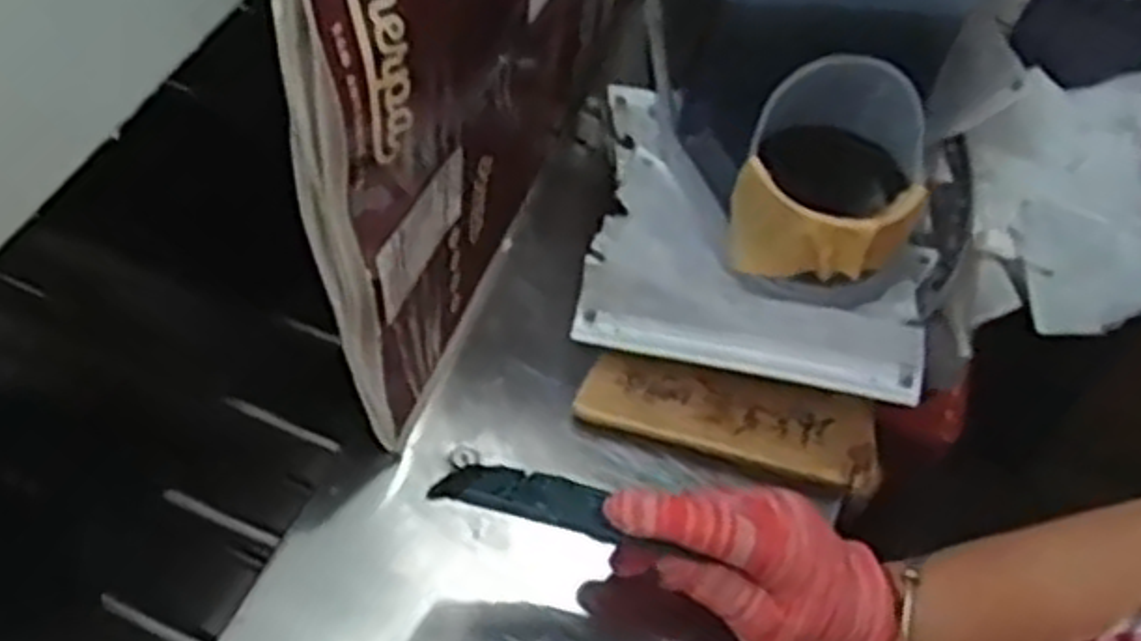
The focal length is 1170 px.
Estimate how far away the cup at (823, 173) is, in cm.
59.0
